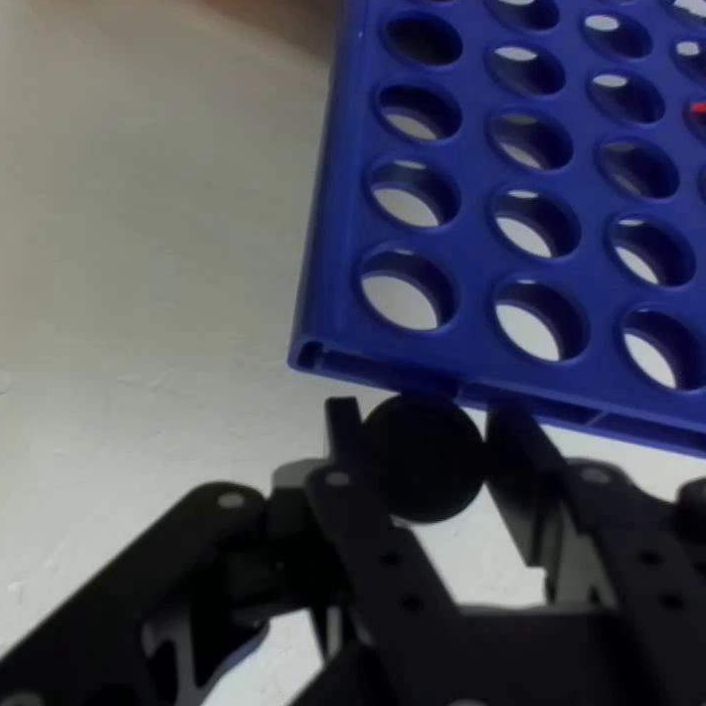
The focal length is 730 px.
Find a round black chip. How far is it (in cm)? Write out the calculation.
Position in the image: (426, 463)
Edge pixels: (424, 400), (424, 523)
Apparent size = 523 - 400 = 123 px
Real size ≈ 2.8 cm
Distance from the camera = focal length · real size / apparent size = 730 · 2.8 / 123 = 16.6 cm
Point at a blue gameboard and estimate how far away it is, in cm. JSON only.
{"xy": [474, 304], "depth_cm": 17.5}
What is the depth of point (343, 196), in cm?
18.1
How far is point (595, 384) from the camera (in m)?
0.17
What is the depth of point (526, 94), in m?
0.21
